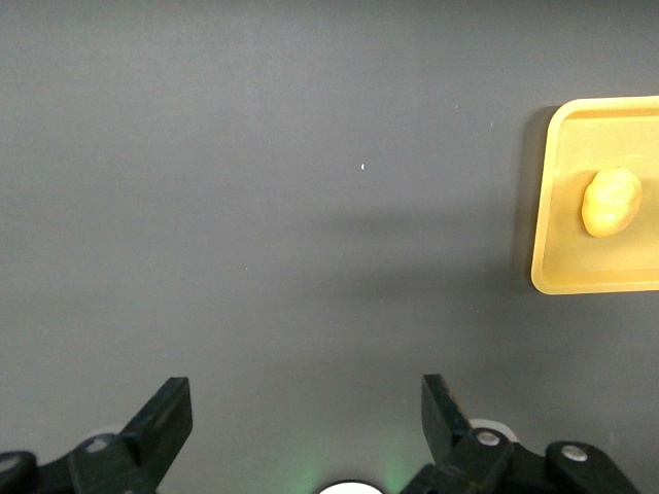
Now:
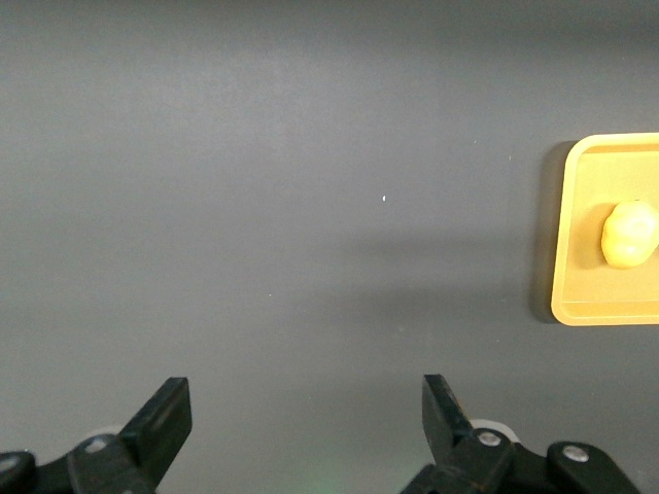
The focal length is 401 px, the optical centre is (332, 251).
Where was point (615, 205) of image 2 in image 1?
[596, 172]
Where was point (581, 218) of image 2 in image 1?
[562, 186]
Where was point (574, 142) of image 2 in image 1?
[556, 107]
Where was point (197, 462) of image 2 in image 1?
hidden
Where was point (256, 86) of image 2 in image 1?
[226, 47]
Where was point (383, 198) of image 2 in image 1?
[362, 166]
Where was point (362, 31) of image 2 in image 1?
out of view
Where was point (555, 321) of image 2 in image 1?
[535, 291]
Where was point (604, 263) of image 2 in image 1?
[584, 232]
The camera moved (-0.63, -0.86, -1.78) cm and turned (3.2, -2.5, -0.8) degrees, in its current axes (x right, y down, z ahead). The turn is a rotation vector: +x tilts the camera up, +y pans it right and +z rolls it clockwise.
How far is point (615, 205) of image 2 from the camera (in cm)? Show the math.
Match in image 1: (596, 172)
Lens distortion: small
Without the rotation = (596, 172) rotated by (-3.2, 2.5, 0.8) degrees = (620, 197)
Disparity in y = 197 − 205 = -8 px, too small to triangulate
Depth ≈ 54.8 cm
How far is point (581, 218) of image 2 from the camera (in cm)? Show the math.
Match in image 1: (562, 186)
Lens distortion: small
Without the rotation = (562, 186) rotated by (-3.2, 2.5, 0.8) degrees = (585, 211)
Disparity in y = 211 − 218 = -7 px, too small to triangulate
Depth ≈ 55.4 cm
